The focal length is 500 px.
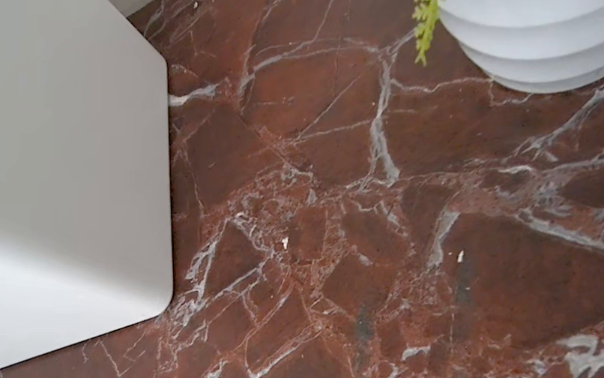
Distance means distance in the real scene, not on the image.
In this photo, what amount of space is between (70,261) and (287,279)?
113 mm

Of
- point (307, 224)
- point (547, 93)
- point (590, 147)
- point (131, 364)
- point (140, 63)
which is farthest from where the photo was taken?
point (140, 63)

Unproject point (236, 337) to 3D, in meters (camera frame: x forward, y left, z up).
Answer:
(0.287, 0.038, -0.082)

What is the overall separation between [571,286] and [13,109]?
10.88 inches

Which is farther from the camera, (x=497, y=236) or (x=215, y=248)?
(x=215, y=248)

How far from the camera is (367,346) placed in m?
0.248

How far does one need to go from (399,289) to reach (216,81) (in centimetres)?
20.4

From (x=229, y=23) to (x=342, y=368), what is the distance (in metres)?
0.256

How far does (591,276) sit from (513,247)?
1.38 inches

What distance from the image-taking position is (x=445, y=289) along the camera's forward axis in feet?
0.790

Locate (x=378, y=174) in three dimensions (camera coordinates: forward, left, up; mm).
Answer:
(285, -43, 5)

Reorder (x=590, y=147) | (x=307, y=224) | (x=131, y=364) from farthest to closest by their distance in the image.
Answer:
(x=131, y=364) > (x=307, y=224) > (x=590, y=147)

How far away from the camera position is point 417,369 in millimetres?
232

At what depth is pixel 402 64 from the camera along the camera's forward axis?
1.004 ft

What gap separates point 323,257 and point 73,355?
0.636ft

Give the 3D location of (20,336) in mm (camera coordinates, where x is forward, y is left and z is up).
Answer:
(314, 175, -88)

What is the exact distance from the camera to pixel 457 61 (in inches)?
11.39

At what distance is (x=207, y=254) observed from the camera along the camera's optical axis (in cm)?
32.1

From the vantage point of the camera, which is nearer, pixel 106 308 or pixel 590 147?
pixel 590 147

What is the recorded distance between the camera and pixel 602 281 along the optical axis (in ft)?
0.690

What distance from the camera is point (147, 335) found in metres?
0.319

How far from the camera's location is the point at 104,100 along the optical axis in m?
0.330

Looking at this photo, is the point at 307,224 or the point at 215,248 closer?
the point at 307,224
